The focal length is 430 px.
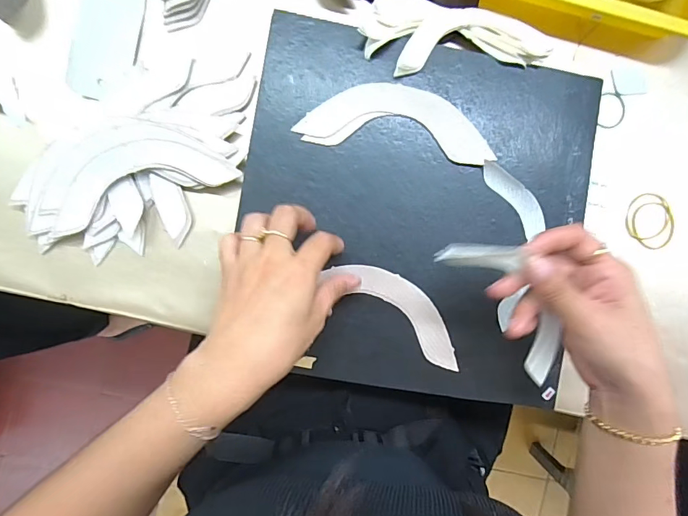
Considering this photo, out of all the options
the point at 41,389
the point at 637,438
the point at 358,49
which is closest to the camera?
the point at 637,438

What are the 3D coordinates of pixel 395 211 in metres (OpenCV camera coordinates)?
(0.047, -0.042, 0.375)

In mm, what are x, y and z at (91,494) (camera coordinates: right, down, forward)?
(-151, 142, 266)

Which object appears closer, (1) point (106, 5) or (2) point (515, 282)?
(2) point (515, 282)

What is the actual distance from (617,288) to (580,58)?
0.825 feet

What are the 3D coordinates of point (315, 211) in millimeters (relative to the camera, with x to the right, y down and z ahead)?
(-23, -40, 373)

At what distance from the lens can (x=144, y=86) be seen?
15.31 inches

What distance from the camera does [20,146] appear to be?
389mm

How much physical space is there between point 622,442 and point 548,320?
0.094 meters

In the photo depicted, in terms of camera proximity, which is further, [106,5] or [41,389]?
[41,389]

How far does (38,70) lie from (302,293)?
12.82 inches

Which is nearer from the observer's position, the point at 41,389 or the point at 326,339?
the point at 326,339

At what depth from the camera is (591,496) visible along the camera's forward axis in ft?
0.995

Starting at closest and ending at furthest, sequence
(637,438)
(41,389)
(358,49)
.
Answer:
1. (637,438)
2. (358,49)
3. (41,389)

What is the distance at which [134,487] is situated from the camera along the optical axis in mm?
267

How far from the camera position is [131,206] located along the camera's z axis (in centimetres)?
38.6

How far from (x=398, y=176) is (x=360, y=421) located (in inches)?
9.12

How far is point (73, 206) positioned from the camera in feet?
1.239

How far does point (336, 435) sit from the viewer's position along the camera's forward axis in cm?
39.6

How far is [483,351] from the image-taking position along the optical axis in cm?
37.5

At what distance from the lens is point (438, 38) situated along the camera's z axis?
36.7 centimetres

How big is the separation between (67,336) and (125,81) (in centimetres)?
73.4

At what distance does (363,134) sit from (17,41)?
0.314 metres
